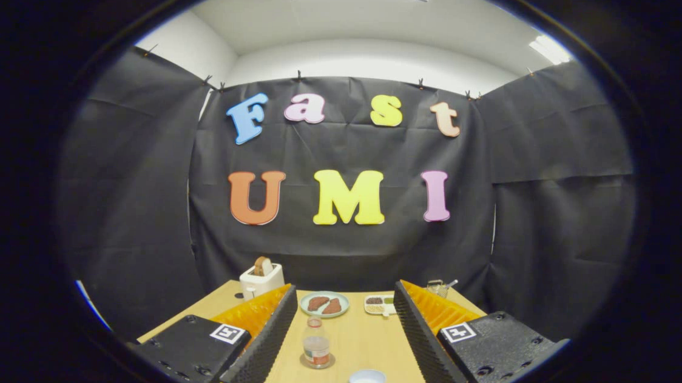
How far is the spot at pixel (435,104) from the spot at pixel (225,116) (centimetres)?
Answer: 132.3 centimetres
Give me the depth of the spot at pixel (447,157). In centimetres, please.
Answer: 101.3 centimetres
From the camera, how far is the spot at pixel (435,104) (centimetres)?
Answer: 107.9 centimetres
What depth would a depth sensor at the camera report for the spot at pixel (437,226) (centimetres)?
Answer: 95.3 centimetres
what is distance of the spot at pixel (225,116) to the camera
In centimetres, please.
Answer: 100.3 centimetres
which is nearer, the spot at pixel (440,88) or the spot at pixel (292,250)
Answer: the spot at pixel (292,250)
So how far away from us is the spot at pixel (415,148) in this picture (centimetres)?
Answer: 101.7 centimetres
